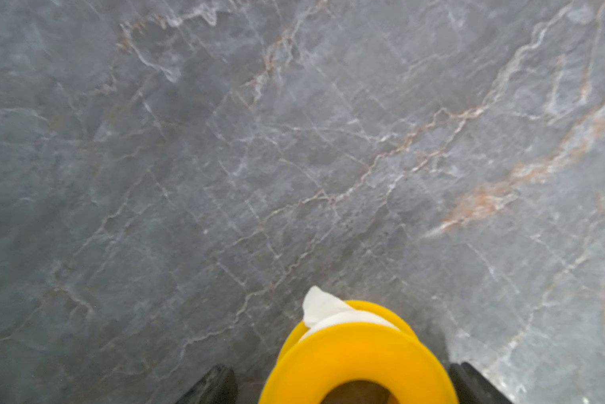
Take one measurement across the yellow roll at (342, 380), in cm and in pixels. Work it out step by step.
Real span ≈ 5.1 cm
Endpoints: (267, 380), (449, 380)
Span in pixels = 449 - 267 = 182 px
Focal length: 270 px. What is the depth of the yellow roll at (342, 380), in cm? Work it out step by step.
Depth = focal length × real span / span in pixels = 270 × 5.1 / 182 = 7.6 cm
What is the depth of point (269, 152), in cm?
10.1
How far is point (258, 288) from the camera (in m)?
0.099
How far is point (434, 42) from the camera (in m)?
0.104
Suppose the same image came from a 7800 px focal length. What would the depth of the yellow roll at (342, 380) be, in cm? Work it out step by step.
Depth = focal length × real span / span in pixels = 7800 × 5.1 / 182 = 218.6 cm
